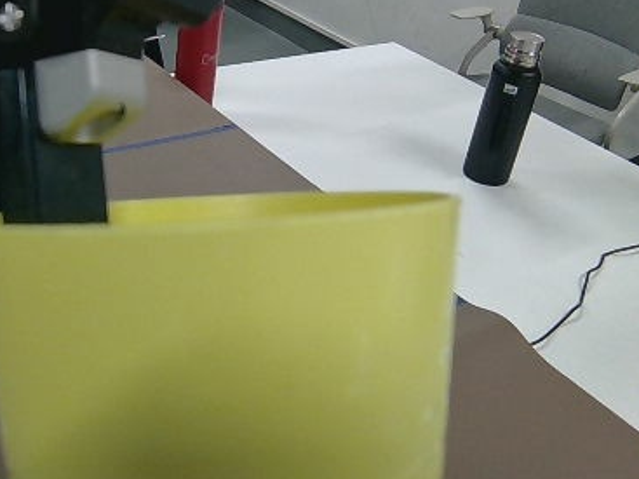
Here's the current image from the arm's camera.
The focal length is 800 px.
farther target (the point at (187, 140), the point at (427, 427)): point at (187, 140)
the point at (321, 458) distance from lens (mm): 121
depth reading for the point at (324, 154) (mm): 1245
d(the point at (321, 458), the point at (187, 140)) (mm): 904
